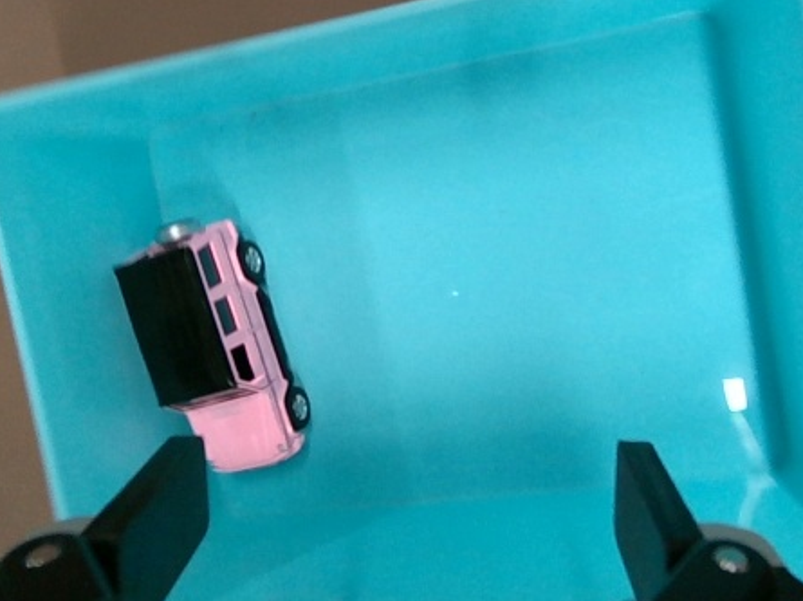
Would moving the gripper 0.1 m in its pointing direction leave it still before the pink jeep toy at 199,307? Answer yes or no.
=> yes
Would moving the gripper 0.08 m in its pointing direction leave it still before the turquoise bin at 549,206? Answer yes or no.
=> yes
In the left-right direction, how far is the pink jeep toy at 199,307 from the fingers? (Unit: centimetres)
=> left 11.3 cm
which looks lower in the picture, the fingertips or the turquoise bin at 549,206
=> the fingertips
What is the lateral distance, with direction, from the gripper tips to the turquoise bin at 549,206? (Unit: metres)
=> right 0.055 m
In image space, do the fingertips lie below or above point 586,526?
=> above
